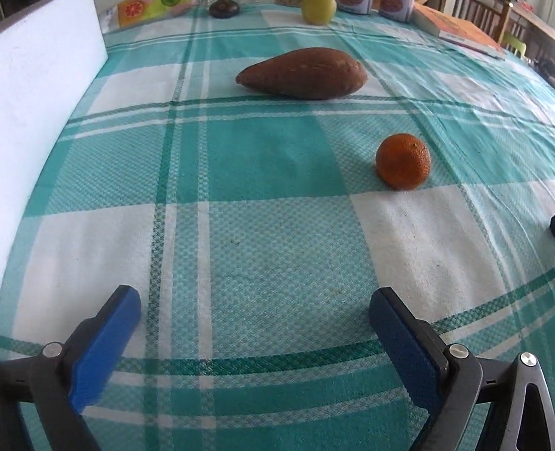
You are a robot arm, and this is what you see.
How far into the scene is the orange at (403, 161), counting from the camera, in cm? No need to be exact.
14 centimeters.

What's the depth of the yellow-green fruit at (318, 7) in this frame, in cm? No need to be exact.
It's roughly 29 centimeters from the lens.

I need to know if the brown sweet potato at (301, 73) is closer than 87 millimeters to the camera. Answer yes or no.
no

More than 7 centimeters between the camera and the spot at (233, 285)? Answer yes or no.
yes

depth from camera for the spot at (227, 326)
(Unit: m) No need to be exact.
0.11 meters.

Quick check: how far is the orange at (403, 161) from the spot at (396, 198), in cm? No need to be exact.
Close to 2 centimeters.

